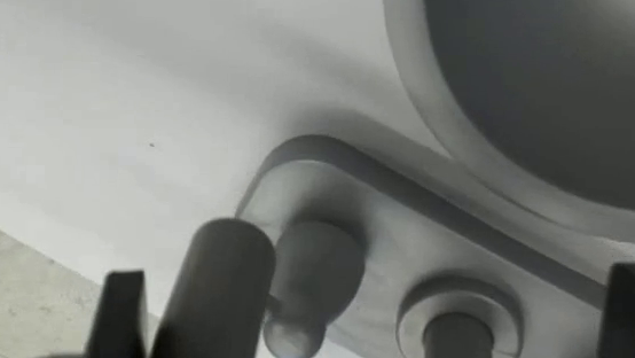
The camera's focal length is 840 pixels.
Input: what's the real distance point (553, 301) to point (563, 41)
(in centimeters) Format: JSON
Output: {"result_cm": 7.9}
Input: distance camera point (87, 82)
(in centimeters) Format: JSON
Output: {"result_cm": 28.3}
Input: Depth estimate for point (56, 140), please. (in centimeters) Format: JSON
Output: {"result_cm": 29.5}
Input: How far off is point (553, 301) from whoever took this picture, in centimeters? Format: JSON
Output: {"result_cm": 26.8}
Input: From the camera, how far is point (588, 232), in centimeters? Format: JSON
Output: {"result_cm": 26.8}
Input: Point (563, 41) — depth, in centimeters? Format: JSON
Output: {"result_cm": 25.5}
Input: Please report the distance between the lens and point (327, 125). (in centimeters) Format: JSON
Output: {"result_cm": 27.4}
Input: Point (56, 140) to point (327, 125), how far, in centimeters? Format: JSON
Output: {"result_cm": 9.9}
